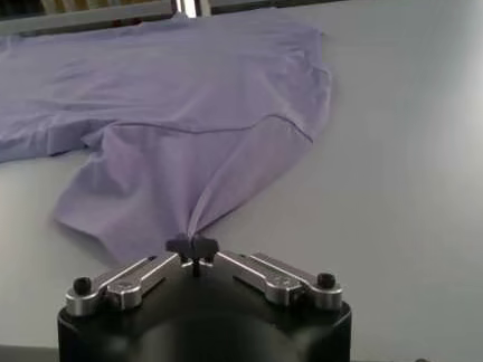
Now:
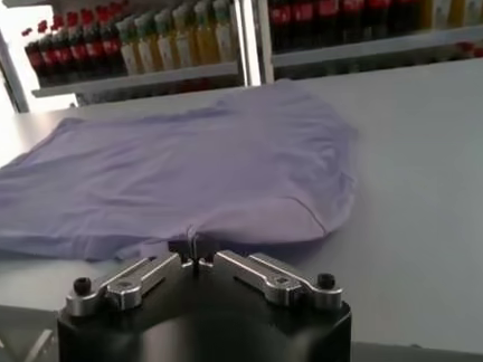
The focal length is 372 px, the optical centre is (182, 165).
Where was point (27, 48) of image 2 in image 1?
out of view
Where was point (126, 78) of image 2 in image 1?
[44, 18]
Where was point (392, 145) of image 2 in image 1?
[352, 84]
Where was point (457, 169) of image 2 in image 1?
[429, 109]
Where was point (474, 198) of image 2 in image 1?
[453, 143]
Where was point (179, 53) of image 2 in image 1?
out of view
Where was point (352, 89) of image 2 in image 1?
[301, 23]
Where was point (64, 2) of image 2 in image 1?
out of view
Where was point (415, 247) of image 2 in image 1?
[394, 208]
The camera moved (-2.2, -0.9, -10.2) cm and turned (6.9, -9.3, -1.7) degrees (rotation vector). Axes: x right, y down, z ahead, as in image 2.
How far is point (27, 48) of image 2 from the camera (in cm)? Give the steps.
In image 1: out of view, so can't triangulate
Depth: about 146.3 cm
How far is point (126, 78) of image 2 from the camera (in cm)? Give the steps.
In image 1: (44, 18)
Lens distortion: small
Corrected for the turn = (44, 18) rotated by (-6.9, 9.3, 1.7) degrees = (117, 70)
Disparity in x = 117 - 126 = -9 px, too small to triangulate
Depth: about 137.8 cm
